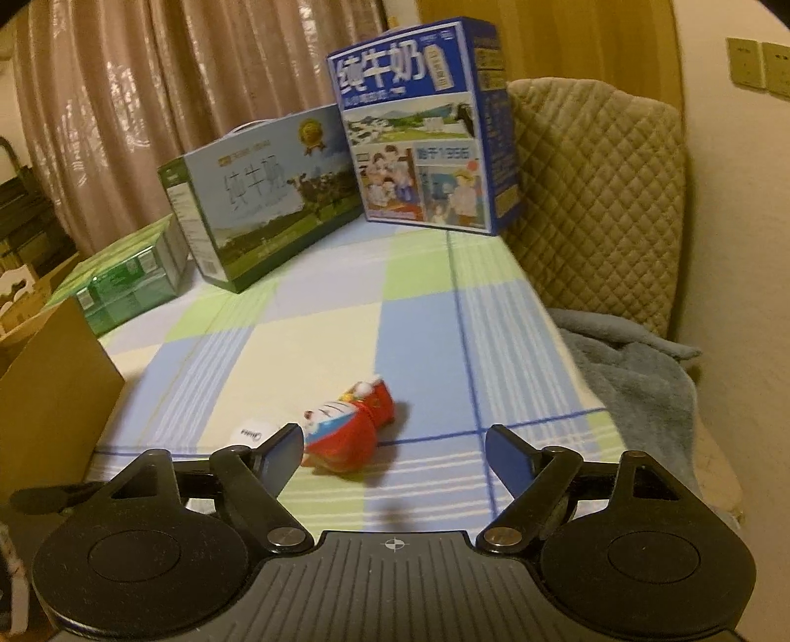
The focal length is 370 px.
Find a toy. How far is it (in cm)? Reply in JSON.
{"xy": [341, 440], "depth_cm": 20.3}
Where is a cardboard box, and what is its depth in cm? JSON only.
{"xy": [270, 188], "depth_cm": 45.5}
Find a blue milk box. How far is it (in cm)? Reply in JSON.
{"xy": [423, 103], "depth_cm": 37.9}
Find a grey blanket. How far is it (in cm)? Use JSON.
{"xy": [632, 369], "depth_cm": 51.6}
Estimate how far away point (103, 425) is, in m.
0.301
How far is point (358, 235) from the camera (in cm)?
53.7
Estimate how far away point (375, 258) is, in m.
0.461
